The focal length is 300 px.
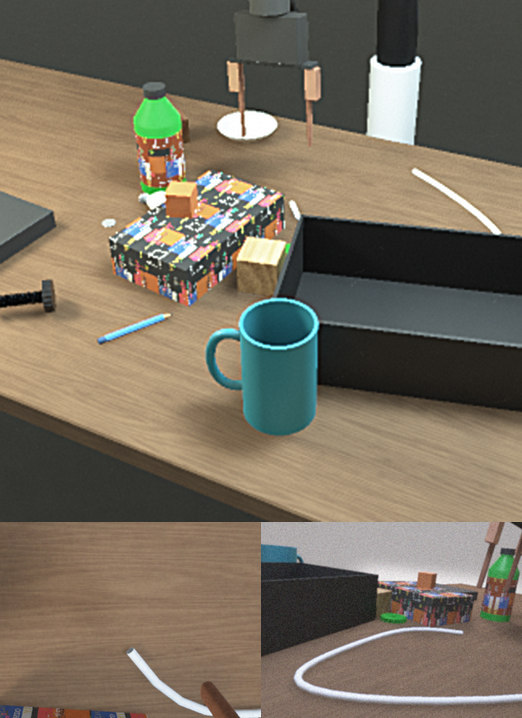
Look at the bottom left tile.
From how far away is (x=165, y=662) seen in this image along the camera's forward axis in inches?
9.15

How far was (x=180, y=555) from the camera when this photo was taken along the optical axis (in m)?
0.204

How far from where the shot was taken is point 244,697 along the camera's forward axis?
259mm

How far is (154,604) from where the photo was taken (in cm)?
21.3

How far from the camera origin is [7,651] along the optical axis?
204 millimetres

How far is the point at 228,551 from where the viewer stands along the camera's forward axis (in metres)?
0.209

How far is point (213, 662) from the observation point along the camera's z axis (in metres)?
0.241

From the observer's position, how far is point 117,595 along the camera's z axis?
20.5cm

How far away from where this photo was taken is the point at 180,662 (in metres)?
0.235
